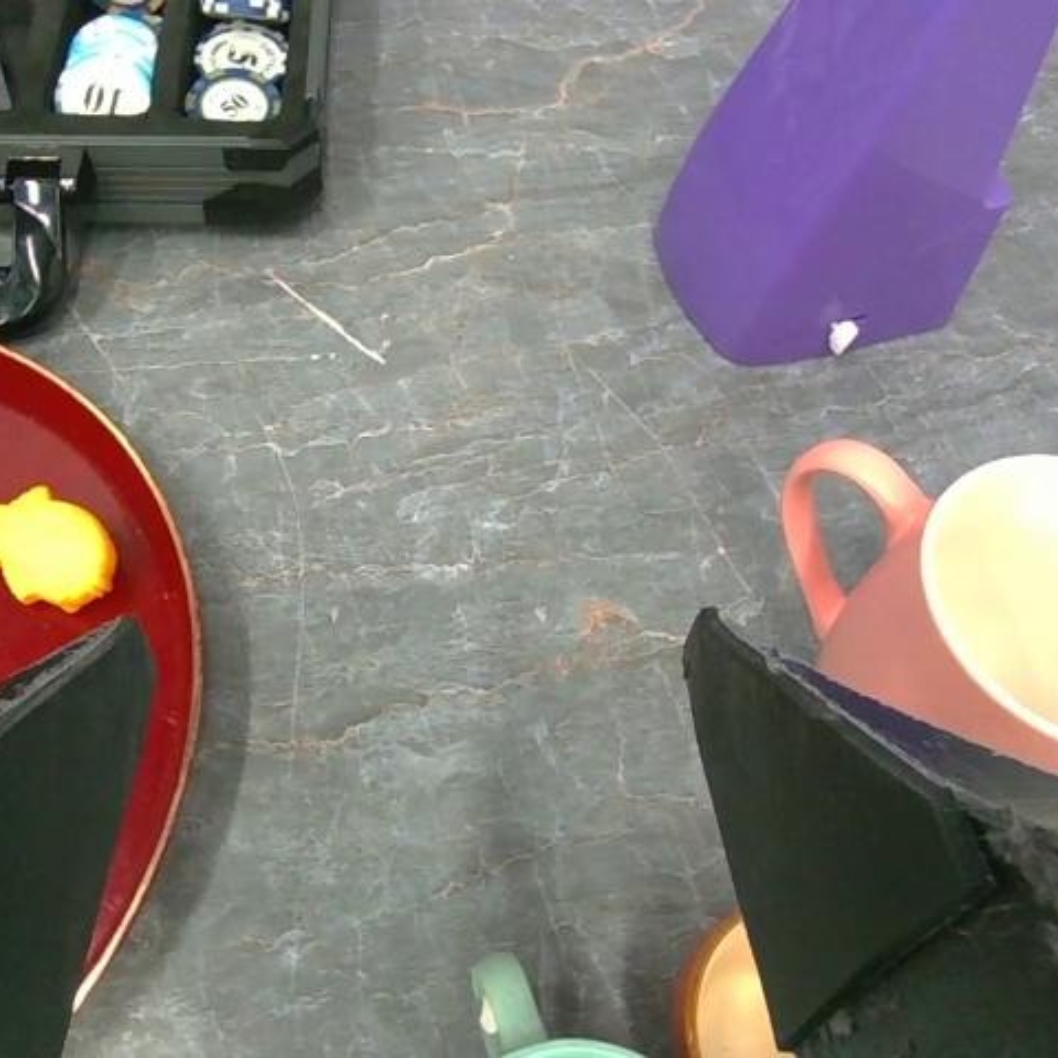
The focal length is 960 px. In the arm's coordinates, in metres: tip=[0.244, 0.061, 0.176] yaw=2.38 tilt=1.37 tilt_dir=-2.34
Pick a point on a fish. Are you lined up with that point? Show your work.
Fish: pixel (38, 538)
Where the gripper would land if it went straight down: (406, 838)
Error right in the picture ≈ -0.124 m
Error up in the picture ≈ 0.091 m
Picture right, in the arm's axes = (cos(yaw), sin(yaw)) = (cos(2.38), sin(2.38)) = (-0.724, 0.690)
Picture up, in the arm's axes = (-sin(yaw), cos(yaw)) = (-0.690, -0.724)
Move = error right × picture right + error up × picture up = -0.124 × (-0.724, 0.690) + 0.091 × (-0.690, -0.724) = (0.027, -0.151) m
New position = tip + move = (0.244, 0.061) + (0.027, -0.151) = (0.271, -0.090) m
Distance to move = √(0.027² + (-0.151)²) = 0.153 m
Lined up (within 0.02 m)? 0.153 ≥ 0.02, so no
